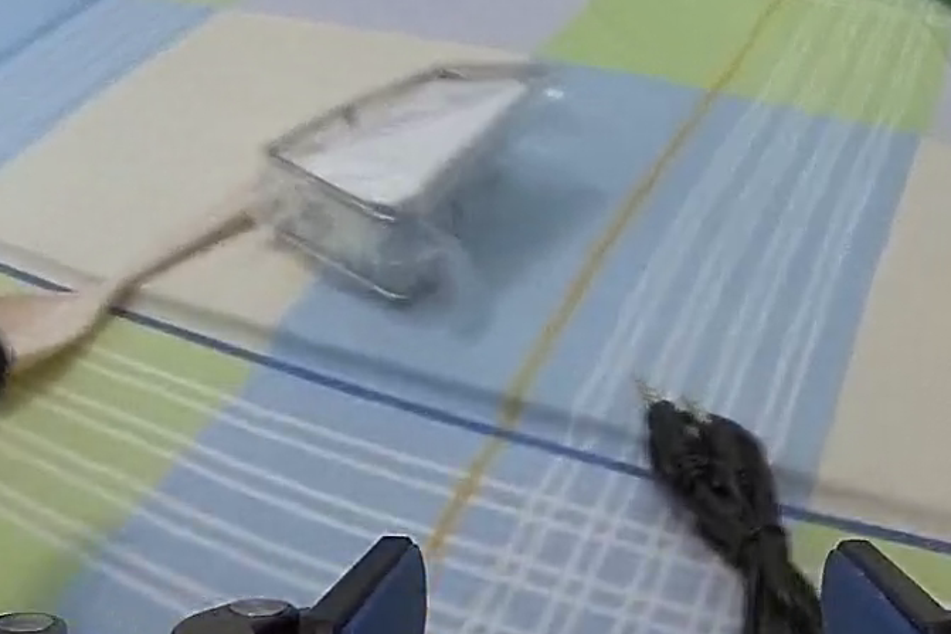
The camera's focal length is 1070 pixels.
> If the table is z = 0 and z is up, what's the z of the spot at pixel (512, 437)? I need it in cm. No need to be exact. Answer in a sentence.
It's 0 centimeters up.
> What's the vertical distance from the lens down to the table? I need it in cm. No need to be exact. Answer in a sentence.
It's 19 centimeters up.
